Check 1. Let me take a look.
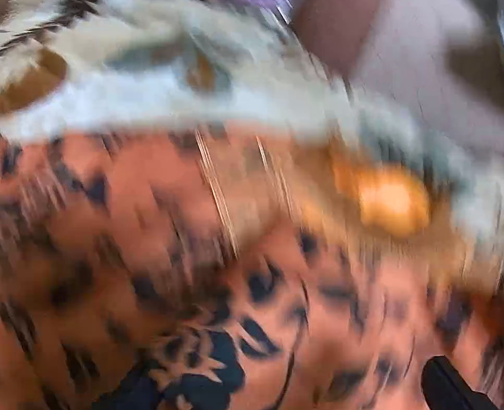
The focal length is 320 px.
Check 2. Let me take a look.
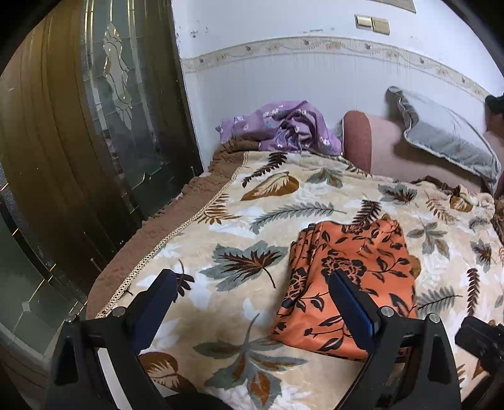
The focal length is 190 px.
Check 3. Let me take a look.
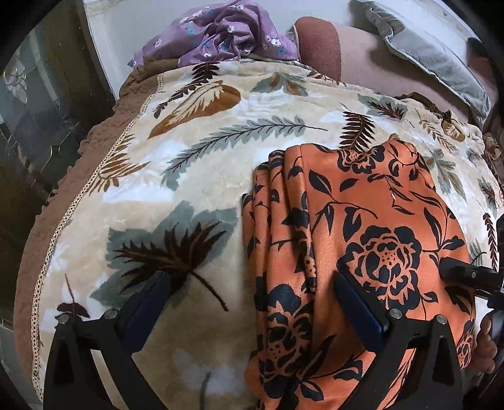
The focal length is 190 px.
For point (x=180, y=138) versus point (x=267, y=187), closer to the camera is point (x=267, y=187).
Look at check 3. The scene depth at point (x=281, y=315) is 9.9 cm.
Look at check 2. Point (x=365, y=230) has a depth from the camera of 33.0 cm.
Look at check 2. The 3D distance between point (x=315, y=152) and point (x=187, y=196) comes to 48.0 cm.
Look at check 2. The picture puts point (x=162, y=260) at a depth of 38.3 cm.
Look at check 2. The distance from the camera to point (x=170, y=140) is 94.4 cm.
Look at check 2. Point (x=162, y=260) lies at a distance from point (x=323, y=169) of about 53.2 cm.
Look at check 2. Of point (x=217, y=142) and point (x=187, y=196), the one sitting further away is point (x=217, y=142).
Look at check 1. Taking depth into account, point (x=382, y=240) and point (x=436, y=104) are 25.4 cm apart.
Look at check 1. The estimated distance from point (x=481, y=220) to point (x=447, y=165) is 7.0 cm.
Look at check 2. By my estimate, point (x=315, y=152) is 66.5 cm from the camera.
